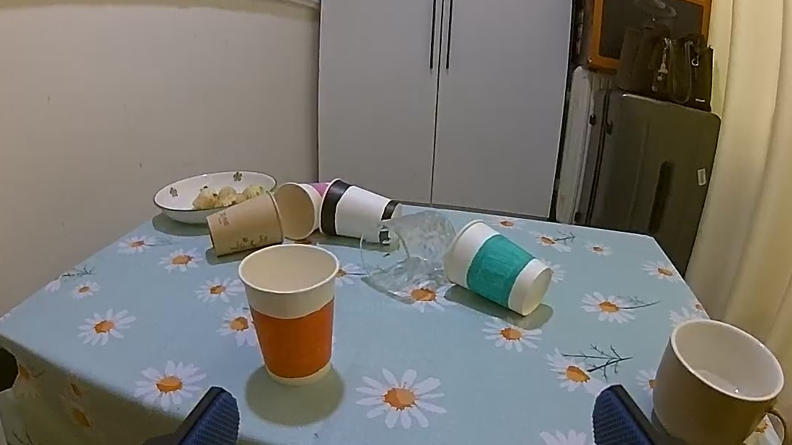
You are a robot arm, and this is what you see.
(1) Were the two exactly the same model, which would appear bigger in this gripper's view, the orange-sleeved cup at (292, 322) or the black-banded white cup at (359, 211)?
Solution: the orange-sleeved cup
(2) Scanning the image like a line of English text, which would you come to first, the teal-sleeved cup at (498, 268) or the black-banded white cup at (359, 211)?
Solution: the black-banded white cup
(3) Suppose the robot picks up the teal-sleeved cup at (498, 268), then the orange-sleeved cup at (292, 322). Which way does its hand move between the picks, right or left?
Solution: left
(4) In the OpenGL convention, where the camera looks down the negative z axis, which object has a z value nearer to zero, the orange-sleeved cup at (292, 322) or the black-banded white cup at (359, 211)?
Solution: the orange-sleeved cup
